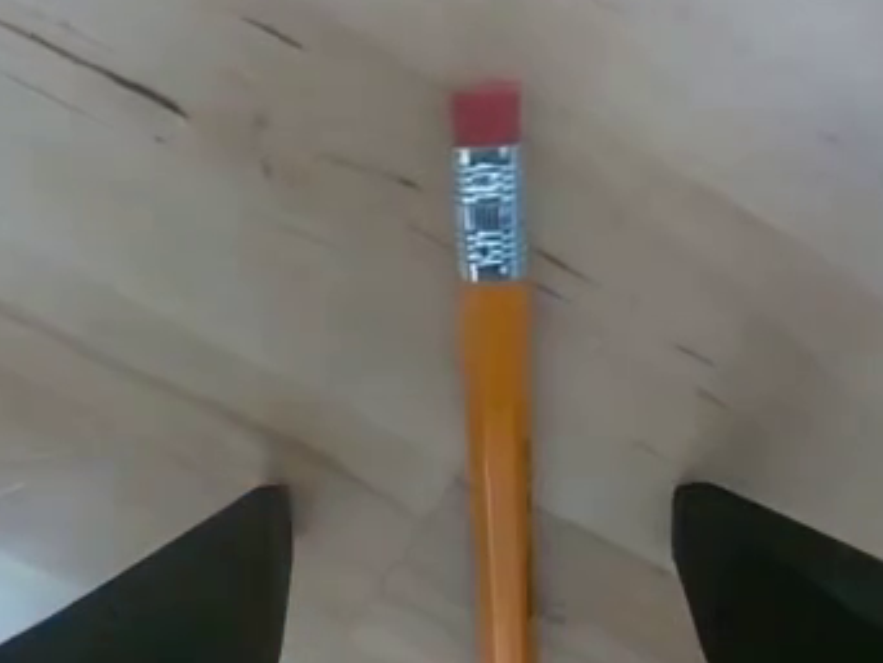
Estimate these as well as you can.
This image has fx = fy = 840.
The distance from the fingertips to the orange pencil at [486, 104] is 0.05 meters.
